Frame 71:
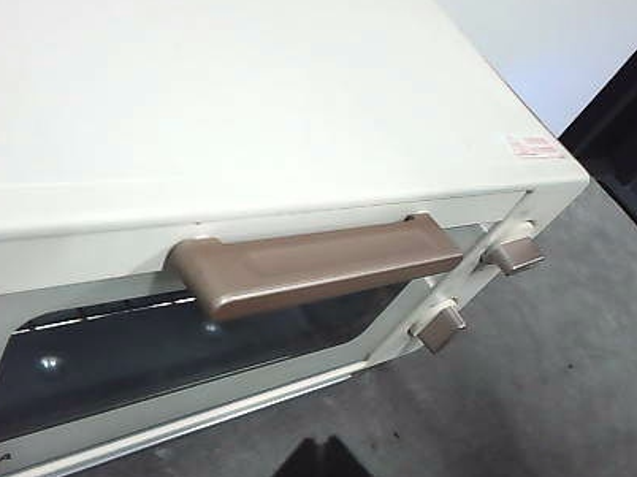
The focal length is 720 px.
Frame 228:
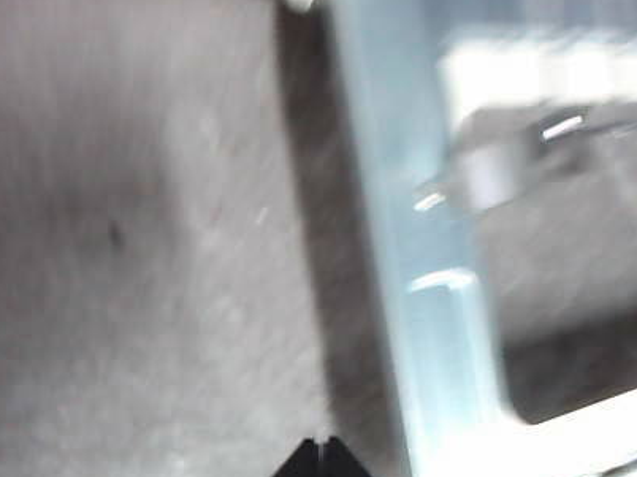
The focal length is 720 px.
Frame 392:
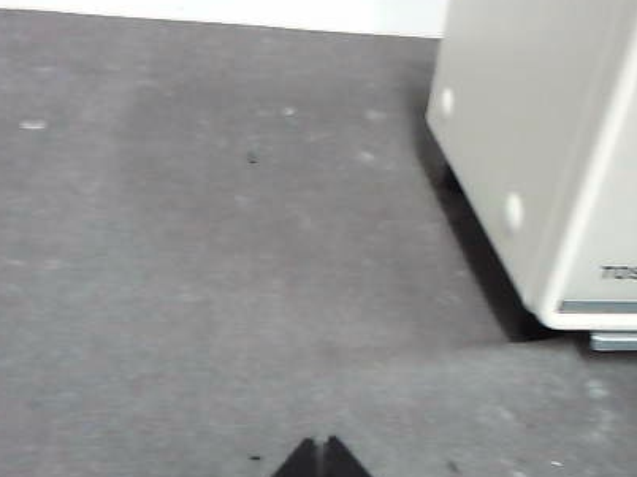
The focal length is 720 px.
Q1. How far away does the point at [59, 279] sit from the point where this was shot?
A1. 346mm

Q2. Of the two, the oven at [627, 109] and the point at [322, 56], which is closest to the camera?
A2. the oven at [627, 109]

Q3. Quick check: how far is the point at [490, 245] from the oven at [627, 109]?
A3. 165mm

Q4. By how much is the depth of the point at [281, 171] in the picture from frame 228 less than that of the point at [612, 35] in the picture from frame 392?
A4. 42mm

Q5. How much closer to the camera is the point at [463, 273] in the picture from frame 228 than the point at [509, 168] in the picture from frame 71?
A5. 186mm

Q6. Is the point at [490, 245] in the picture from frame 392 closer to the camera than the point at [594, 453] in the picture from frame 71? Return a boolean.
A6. true

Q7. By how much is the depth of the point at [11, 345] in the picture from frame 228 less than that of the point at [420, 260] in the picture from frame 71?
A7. 127mm

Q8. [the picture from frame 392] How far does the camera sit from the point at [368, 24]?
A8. 729mm

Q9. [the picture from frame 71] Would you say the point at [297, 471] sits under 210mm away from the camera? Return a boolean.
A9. true

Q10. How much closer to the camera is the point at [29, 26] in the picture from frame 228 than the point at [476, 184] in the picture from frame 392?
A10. 203mm

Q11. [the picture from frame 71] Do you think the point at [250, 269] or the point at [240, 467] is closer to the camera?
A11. the point at [250, 269]

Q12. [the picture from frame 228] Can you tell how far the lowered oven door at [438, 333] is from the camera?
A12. 172mm

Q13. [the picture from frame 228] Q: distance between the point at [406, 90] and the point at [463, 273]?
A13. 47mm

